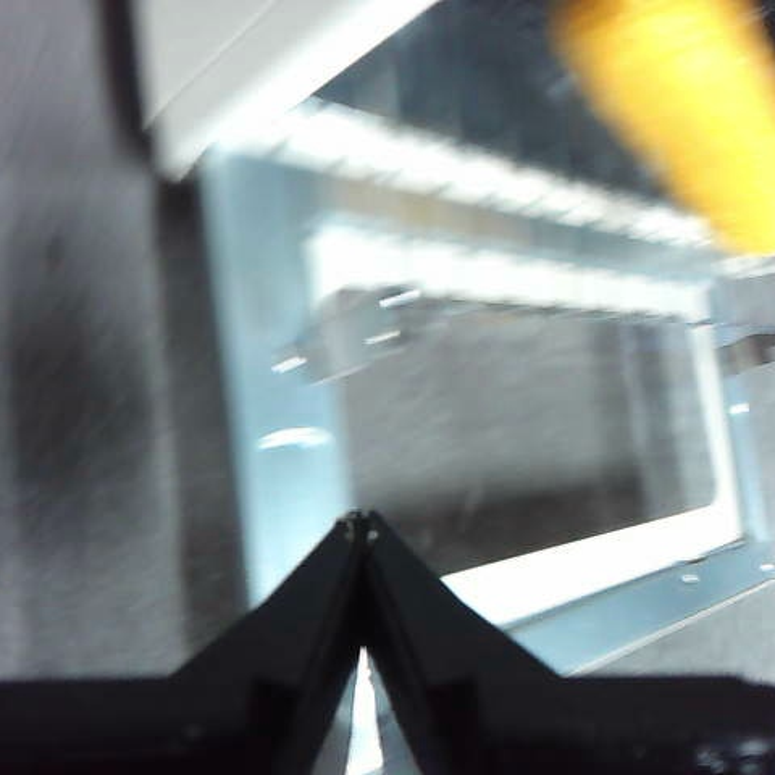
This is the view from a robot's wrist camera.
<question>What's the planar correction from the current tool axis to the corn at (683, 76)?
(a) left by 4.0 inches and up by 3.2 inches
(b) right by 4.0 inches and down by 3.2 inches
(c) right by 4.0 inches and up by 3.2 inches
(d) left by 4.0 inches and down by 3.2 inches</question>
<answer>(c)</answer>
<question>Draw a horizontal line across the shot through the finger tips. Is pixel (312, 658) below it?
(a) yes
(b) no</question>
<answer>(a)</answer>
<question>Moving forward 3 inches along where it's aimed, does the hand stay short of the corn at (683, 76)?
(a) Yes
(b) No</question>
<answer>(a)</answer>
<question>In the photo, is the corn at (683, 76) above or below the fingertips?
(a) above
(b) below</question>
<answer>(a)</answer>
